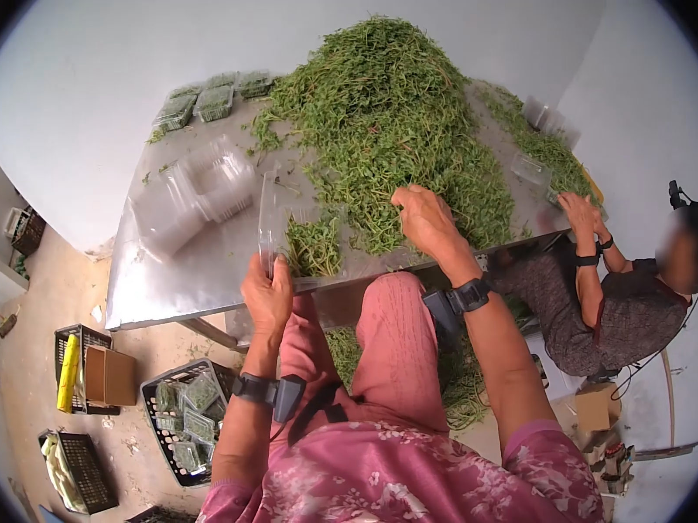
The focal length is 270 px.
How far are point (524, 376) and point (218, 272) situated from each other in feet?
1.556

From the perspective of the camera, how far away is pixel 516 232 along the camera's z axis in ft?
1.686

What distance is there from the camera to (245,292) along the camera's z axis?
350 millimetres

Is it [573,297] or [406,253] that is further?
[573,297]

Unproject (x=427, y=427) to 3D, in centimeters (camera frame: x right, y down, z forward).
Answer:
(13.5, 28.4, 38.4)

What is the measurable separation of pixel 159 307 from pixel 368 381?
1.281 ft

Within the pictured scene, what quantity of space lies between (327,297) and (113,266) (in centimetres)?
75.5

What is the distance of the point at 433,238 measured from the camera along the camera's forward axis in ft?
1.102

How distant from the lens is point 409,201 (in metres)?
0.357

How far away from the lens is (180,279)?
0.401 meters

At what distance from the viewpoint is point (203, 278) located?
406 millimetres

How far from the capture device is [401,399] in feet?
1.302

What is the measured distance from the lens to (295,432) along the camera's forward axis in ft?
1.255

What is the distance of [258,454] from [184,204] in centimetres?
39.7

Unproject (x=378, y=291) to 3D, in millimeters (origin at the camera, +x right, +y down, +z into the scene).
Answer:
(47, 47, 428)

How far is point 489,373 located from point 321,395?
36.0 cm

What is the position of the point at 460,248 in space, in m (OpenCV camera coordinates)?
(0.144, -0.018, 0.324)

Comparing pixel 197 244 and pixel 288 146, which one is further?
pixel 288 146

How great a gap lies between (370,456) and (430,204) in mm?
325

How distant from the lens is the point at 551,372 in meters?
0.699

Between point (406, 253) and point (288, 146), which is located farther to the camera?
point (288, 146)
